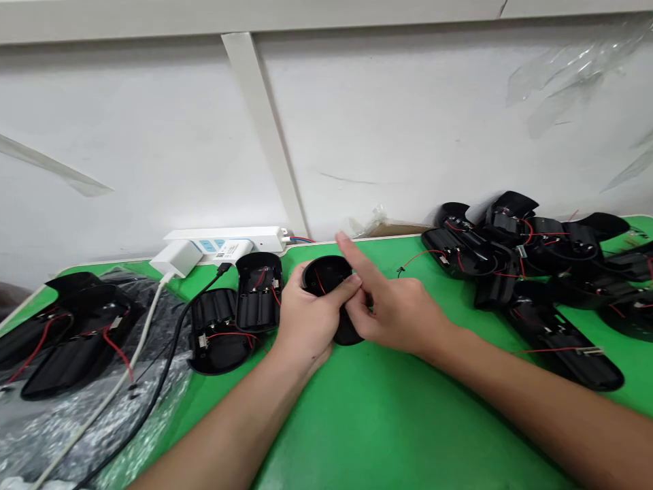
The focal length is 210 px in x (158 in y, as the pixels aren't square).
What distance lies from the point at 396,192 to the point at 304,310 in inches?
11.08

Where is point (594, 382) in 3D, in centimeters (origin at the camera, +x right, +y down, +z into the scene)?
(26.3, 17.8, 18.8)

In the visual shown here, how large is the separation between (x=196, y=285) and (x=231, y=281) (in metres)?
0.057

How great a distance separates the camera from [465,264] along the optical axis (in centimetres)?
32.2

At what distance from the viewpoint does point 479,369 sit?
17.0 cm

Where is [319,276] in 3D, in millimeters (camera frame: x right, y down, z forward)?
(-7, 49, 254)

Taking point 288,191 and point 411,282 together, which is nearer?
point 411,282

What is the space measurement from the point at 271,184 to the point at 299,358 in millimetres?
275

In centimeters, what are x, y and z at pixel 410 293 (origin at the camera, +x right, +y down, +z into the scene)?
(7.4, 5.6, 18.2)

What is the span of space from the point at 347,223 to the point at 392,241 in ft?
0.309

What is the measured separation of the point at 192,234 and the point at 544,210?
26.88 inches

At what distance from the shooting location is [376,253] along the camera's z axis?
0.360 m

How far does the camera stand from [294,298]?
8.77 inches

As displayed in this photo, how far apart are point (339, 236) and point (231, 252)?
0.204 m

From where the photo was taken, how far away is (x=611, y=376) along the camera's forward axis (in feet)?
0.616

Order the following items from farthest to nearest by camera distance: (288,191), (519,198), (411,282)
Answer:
(519,198)
(288,191)
(411,282)

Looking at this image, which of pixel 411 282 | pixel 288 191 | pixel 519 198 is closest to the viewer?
pixel 411 282

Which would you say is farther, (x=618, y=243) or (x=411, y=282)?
(x=618, y=243)

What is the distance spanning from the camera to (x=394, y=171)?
315mm

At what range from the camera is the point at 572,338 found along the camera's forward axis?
0.706ft

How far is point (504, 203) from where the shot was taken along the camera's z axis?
36.3 centimetres

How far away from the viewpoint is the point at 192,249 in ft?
1.205
